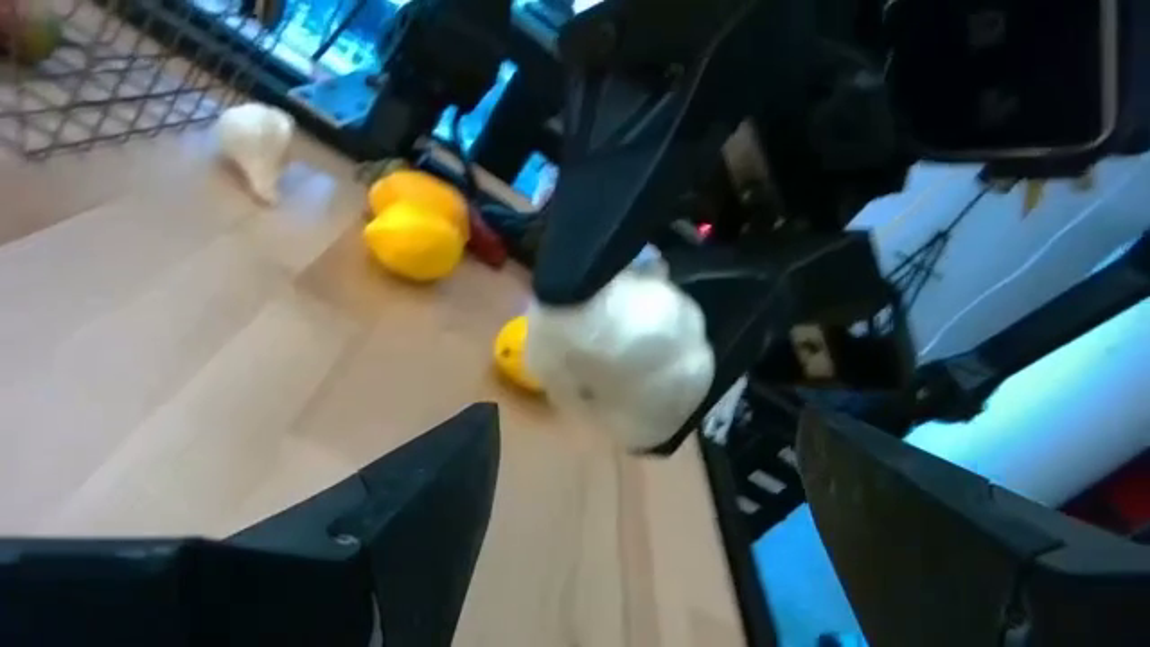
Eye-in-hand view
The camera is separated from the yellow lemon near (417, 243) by 0.39 m.
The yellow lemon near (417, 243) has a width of 0.04 m.
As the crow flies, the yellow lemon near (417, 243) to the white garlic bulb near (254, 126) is 0.13 m.
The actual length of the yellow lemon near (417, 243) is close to 0.06 m.
